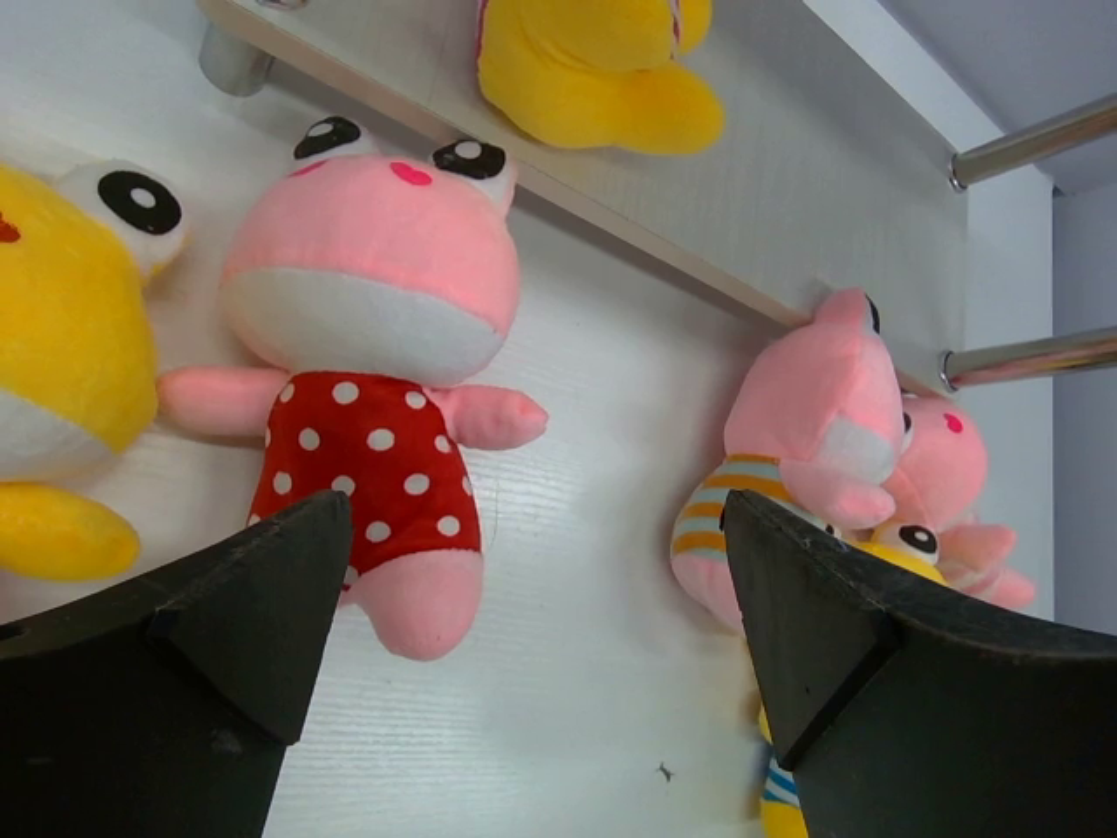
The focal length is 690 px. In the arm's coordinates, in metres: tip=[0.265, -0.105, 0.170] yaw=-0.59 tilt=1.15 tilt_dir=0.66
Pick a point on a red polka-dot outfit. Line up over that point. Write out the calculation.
Red polka-dot outfit: at (367, 437)
Where the gripper would land: (384, 516)
Offset right in the picture: about -0.006 m
Offset up in the picture: about 0.026 m
Picture right, in the arm's axes = (cos(yaw), sin(yaw)) = (cos(-0.59), sin(-0.59)) = (0.831, -0.556)
Picture up, in the arm's axes = (-sin(yaw), cos(yaw)) = (0.556, 0.831)
Move = offset right * picture right + offset up * picture up = -0.006 * (0.831, -0.556) + 0.026 * (0.556, 0.831) = (0.009, 0.025) m
New position = tip + move = (0.265, -0.105) + (0.009, 0.025) = (0.274, -0.080) m
Distance to move = sqrt(0.009^2 + 0.025^2) = 0.027 m
Lined up before moving (within 0.02 m)? 0.027 >= 0.02, so no
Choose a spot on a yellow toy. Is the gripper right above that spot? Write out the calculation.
Yellow toy: at (88, 240)
Where the gripper would land: (384, 516)
Offset right in the picture: about -0.087 m
Offset up in the picture: about 0.076 m
Picture right, in the arm's axes = (cos(yaw), sin(yaw)) = (cos(-0.59), sin(-0.59)) = (0.831, -0.556)
Picture up, in the arm's axes = (-sin(yaw), cos(yaw)) = (0.556, 0.831)
Move = offset right * picture right + offset up * picture up = -0.087 * (0.831, -0.556) + 0.076 * (0.556, 0.831) = (-0.030, 0.112) m
New position = tip + move = (0.265, -0.105) + (-0.030, 0.112) = (0.235, 0.007) m
Distance to move = sqrt((-0.030)^2 + 0.112^2) = 0.116 m
Lined up (within 0.02 m)? 0.116 >= 0.02, so no
